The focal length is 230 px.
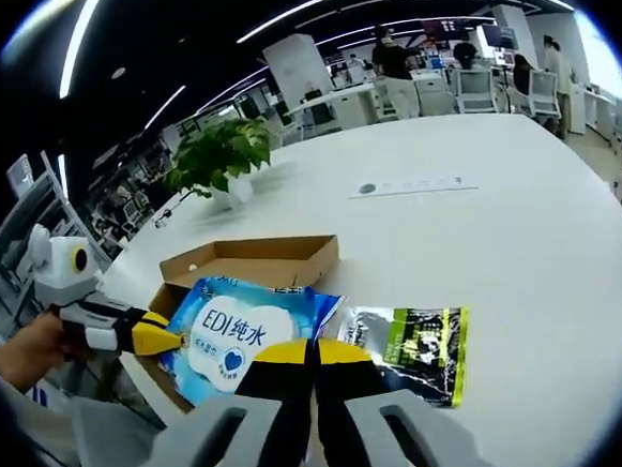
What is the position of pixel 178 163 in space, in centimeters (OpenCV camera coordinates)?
(-41.4, -22.1, 59.4)

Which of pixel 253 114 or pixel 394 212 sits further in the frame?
pixel 253 114

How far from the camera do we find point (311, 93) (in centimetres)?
441.8

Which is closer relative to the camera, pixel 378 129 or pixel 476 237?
pixel 476 237

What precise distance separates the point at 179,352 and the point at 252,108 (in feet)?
21.053

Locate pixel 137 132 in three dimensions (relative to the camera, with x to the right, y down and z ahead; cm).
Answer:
(-474.1, -280.7, 434.9)

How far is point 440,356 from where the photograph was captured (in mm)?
188

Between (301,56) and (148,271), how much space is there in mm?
5635

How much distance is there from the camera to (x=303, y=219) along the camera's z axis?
0.507 meters

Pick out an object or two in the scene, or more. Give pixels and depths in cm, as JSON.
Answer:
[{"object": "green-and-black packet", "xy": [419, 345], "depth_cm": 21.0}, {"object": "white table", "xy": [504, 200], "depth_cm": 30.2}]

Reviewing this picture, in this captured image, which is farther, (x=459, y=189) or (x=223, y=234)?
(x=223, y=234)

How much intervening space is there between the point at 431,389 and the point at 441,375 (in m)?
0.019

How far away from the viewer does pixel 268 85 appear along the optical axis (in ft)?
16.371

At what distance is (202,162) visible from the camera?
0.582 m

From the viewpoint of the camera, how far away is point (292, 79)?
459.1 centimetres

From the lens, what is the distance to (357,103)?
2.615 metres

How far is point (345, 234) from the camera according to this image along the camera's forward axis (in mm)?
412

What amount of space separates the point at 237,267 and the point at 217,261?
8.5 centimetres
